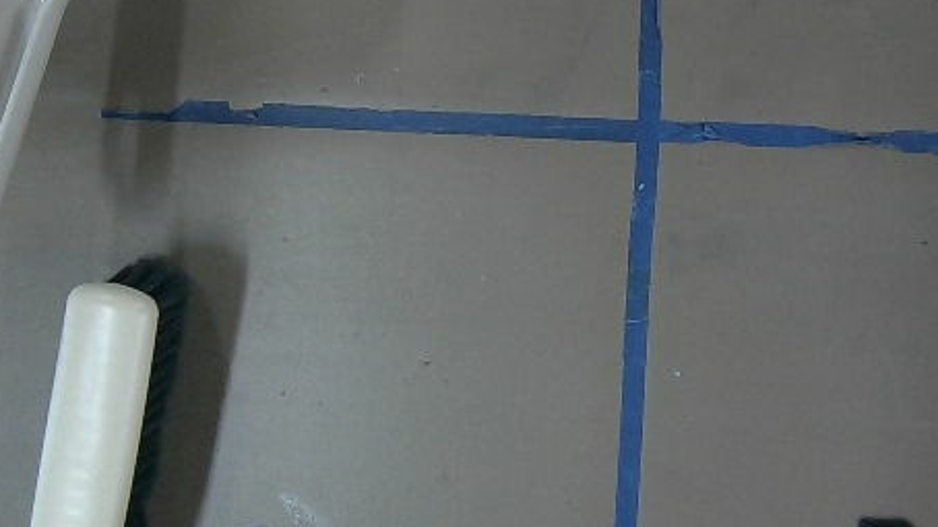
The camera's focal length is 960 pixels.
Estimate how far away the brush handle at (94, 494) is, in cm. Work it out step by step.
True size ≈ 3.5 cm
Edges: (38, 485), (126, 500)
Apparent size = √((126 - 38)² + (500 - 485)²) = 89 px
Depth = focal length · true size / apparent size = 960 · 3.5 / 89 = 37.8 cm
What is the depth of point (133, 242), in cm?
44.4
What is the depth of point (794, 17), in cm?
42.0
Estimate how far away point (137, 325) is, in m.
0.392
